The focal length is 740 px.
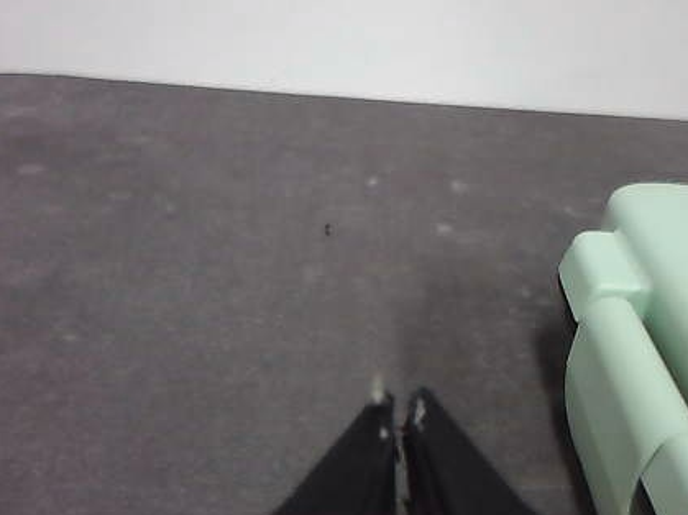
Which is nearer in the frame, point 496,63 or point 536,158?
point 536,158

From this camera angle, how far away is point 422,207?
50.8cm

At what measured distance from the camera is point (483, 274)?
0.433 metres

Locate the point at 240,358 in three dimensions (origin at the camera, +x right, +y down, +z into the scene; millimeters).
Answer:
(-48, 48, 358)

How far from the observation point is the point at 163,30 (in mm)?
693

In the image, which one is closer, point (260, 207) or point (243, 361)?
point (243, 361)

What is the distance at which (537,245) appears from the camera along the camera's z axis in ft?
1.528

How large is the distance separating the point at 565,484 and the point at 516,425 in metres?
0.036

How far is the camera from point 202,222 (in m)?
0.476

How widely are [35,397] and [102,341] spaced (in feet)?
0.142

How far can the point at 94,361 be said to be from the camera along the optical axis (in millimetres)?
352

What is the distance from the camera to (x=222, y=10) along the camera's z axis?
2.234ft

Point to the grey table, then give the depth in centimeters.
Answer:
(163, 269), 42.4 centimeters

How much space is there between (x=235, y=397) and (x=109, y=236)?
168mm

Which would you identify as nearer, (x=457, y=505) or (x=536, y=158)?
(x=457, y=505)

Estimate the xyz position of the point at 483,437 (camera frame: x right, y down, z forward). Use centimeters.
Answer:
(5.9, 7.6, 31.6)

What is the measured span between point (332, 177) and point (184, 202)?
10.8 centimetres

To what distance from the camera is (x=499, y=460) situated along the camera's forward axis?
0.997ft
